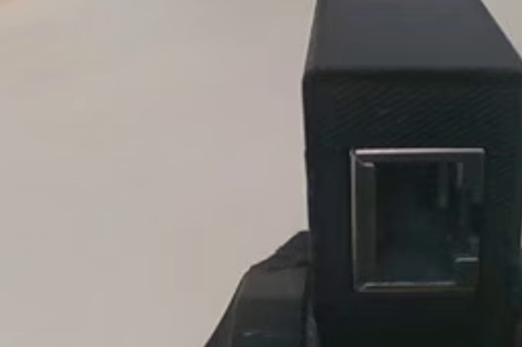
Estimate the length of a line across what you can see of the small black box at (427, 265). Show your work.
Actual size: about 1.9 cm
Edges: (311, 265), (518, 265)
Apparent size = 518 - 311 = 207 px
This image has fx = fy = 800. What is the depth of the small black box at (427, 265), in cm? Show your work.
Depth = focal length * actual size / apparent size = 800 * 1.9 / 207 = 7.3 cm
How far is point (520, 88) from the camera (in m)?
0.071
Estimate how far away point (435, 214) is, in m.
0.074
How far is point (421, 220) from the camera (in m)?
0.074
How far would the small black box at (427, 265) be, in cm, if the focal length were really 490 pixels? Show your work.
Depth = focal length * actual size / apparent size = 490 * 1.9 / 207 = 4.5 cm
